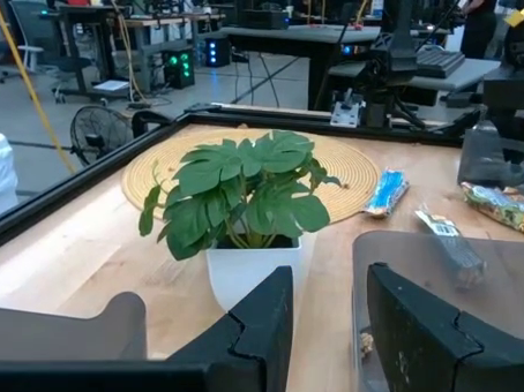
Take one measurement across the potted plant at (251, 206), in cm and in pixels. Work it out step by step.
True span: about 10.4 cm
Edges: (206, 256), (310, 141)
Apparent span = sqrt((310 - 206)^2 + (256 - 141)^2) = 155 px
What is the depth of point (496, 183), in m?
0.493
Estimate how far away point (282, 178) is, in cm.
24.2
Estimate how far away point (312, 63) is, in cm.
108.9
